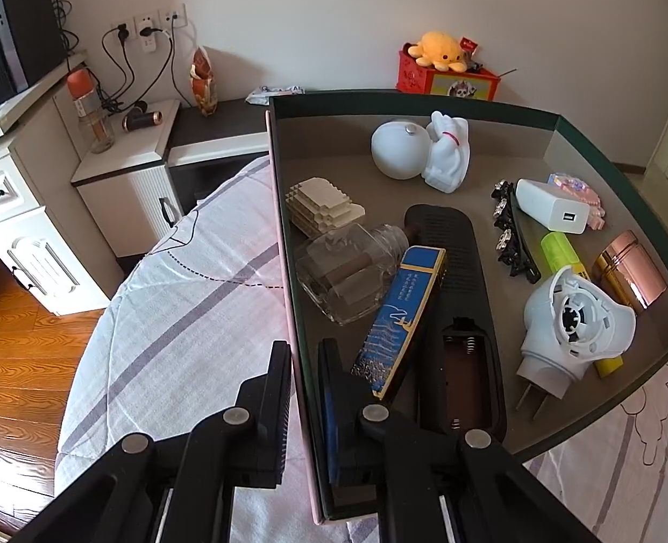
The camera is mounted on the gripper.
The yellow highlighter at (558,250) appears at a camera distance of 19 cm.
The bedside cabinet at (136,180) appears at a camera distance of 77 cm.
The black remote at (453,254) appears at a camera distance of 18 cm.
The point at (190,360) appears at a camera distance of 15 cm.
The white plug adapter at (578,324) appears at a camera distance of 13 cm.
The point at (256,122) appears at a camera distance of 90 cm.
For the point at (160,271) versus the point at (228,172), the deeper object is the point at (228,172).
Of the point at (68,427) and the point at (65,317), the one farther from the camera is the point at (65,317).
